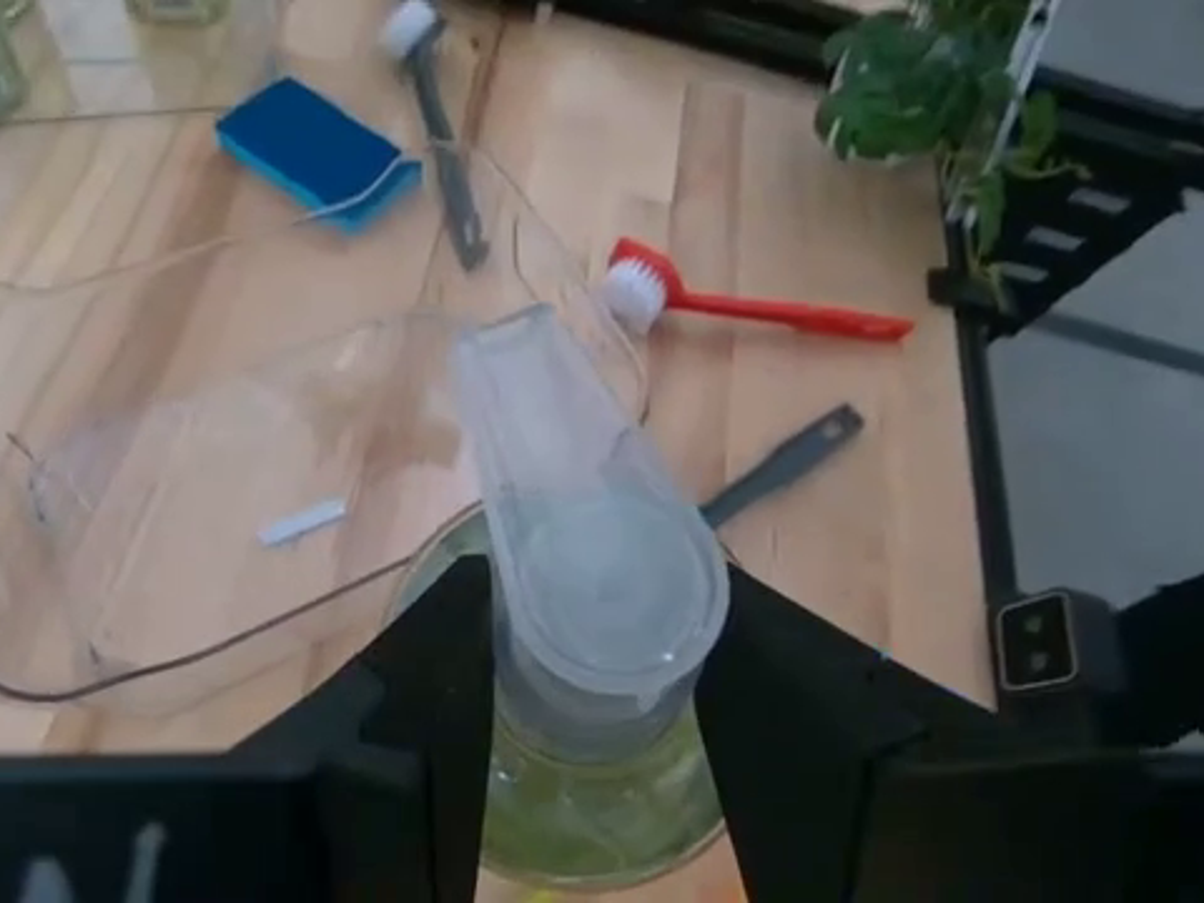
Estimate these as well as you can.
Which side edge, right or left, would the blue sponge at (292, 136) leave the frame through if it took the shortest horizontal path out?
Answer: left
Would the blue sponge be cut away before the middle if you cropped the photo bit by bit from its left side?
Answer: yes
